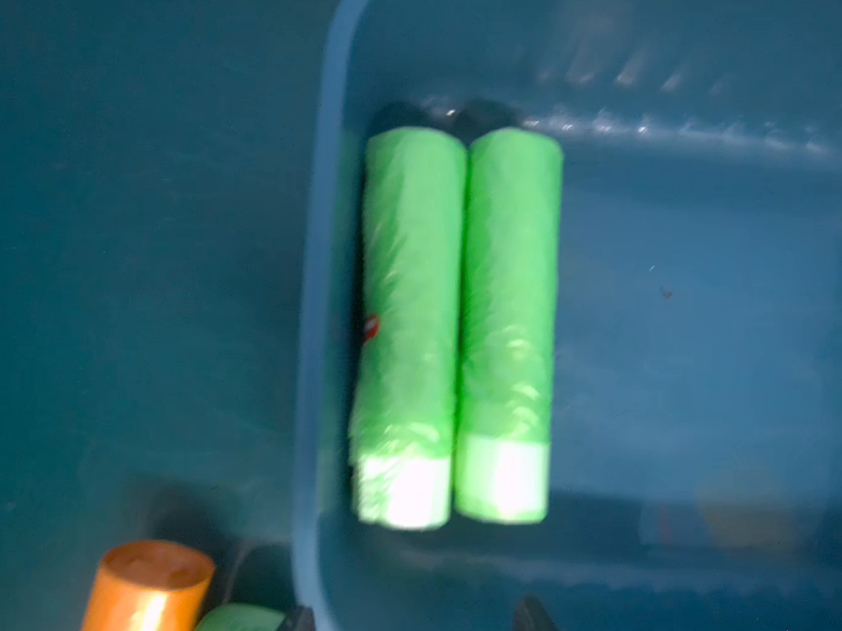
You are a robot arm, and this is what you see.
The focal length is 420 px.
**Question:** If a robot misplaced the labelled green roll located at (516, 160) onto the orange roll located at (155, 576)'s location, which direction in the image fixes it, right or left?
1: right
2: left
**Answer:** 1

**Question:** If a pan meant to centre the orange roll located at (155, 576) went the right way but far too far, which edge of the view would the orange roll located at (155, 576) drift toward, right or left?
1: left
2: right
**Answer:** 2

